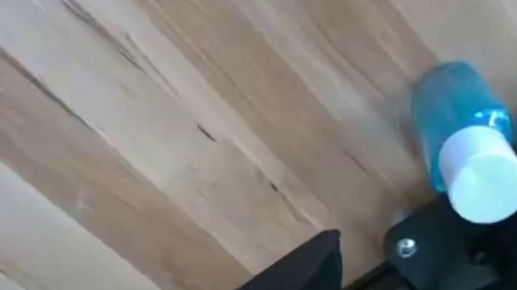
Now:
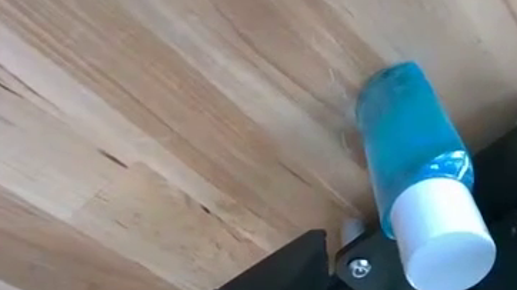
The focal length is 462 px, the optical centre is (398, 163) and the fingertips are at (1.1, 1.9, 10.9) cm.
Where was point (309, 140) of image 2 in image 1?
[369, 129]
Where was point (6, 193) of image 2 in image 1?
[117, 157]
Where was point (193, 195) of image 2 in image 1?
[265, 172]
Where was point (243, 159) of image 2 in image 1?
[312, 143]
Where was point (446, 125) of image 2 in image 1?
[489, 96]
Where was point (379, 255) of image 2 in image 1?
[425, 236]
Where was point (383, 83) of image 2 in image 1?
[437, 75]
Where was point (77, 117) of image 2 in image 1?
[184, 94]
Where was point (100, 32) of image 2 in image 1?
[213, 22]
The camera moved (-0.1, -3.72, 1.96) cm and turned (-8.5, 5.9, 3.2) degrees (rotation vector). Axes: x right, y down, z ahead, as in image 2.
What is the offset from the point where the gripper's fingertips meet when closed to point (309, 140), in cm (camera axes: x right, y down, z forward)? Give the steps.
Same point in image 1: (369, 129)
Lens distortion: small
Without the rotation = (369, 129) rotated by (8.5, -5.9, -3.2) degrees = (316, 61)
Disparity in y = 61 - 140 = -79 px
Pixels from centre = 61 - 163 = -102 px
Depth = (focal length * move down - pixels from centre * move ahead) / disparity = (462 * (-3.72) - (-102) * 1.96) / (-79) = (-1718.64 - (-199.92)) / (-79) = -1518.72 / (-79) = 19.2 cm
Right of the camera = (x - centre x) * depth / focal length = (309 - 398) * 19.2 / 462 = -3.7 cm
Down from the camera = (y - centre y) * depth / focal length = (140 - 163) * 19.2 / 462 = -1.0 cm
From the fingertips = (right, down, depth) - fingertips = (-3.7, -1.0, 19.2) - (1.1, 1.9, 10.9) = (-4.8, -2.9, 8.3) cm
Between the fingers? no
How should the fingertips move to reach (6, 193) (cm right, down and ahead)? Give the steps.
Same point in image 1: (117, 157)
Lens distortion: small
Without the rotation = (117, 157) rotated by (8.5, -5.9, -3.2) degrees = (42, 103)
Disparity in y = 103 - 193 = -90 px
Pixels from centre = 103 - 163 = -60 px
Depth = (focal length * move down - pixels from centre * move ahead) / disparity = (462 * (-3.72) - (-60) * 1.96) / (-90) = (-1718.64 - (-117.6)) / (-90) = -1601.04 / (-90) = 17.8 cm
Right of the camera: about -15.4 cm
Down from the camera: about 1.2 cm
From the fingertips = (right, down, depth) - fingertips = (-15.4, 1.2, 17.8) - (1.1, 1.9, 10.9) = (-16.5, -0.7, 6.9) cm
Between the fingers? no
